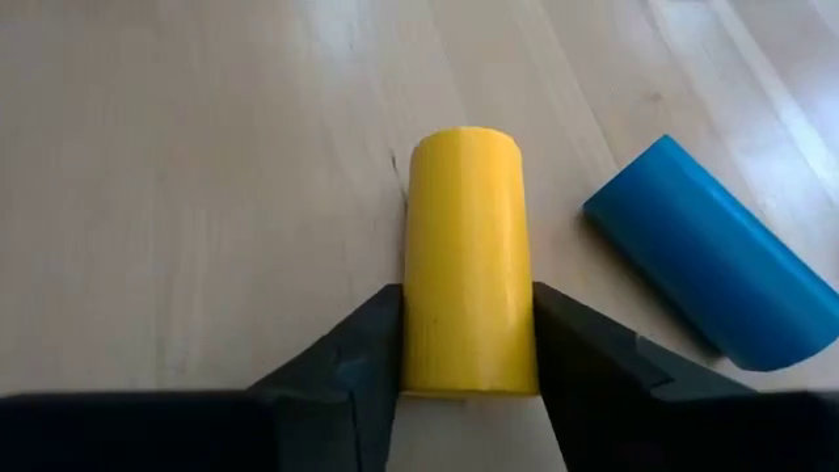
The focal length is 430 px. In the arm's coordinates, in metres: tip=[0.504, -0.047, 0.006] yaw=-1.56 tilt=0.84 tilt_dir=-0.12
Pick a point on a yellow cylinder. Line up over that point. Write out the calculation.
Yellow cylinder: pixel (467, 249)
Going straight down, the gripper lands at: (458, 304)
Error right in the picture ≈ -0.003 m
Error up in the picture ≈ 0.005 m
Picture right, in the arm's axes = (cos(yaw), sin(yaw)) = (cos(-1.56), sin(-1.56)) = (0.011, -1.000)
Picture up, in the arm's axes = (-sin(yaw), cos(yaw)) = (1.000, 0.011)
Move = error right × picture right + error up × picture up = -0.003 × (0.011, -1.000) + 0.005 × (1.000, 0.011) = (0.005, 0.003) m
New position = tip + move = (0.504, -0.047) + (0.005, 0.003) = (0.509, -0.044) m
Distance to move = √(0.005² + 0.003²) = 0.006 m
Lined up already (within 0.02 m)? 0.006 < 0.02, so yes
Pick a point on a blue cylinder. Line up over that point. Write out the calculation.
Blue cylinder: pixel (703, 256)
Going straight down, the gripper lands at: (458, 304)
Error right in the picture ≈ 0.056 m
Error up in the picture ≈ 0.008 m
Picture right, in the arm's axes = (cos(yaw), sin(yaw)) = (cos(-1.56), sin(-1.56)) = (0.011, -1.000)
Picture up, in the arm's axes = (-sin(yaw), cos(yaw)) = (1.000, 0.011)
Move = error right × picture right + error up × picture up = 0.056 × (0.011, -1.000) + 0.008 × (1.000, 0.011) = (0.009, -0.056) m
New position = tip + move = (0.504, -0.047) + (0.009, -0.056) = (0.513, -0.103) m
Distance to move = √(0.009² + (-0.056)²) = 0.057 m
Lined up already (within 0.02 m)? 0.057 ≥ 0.02, so no
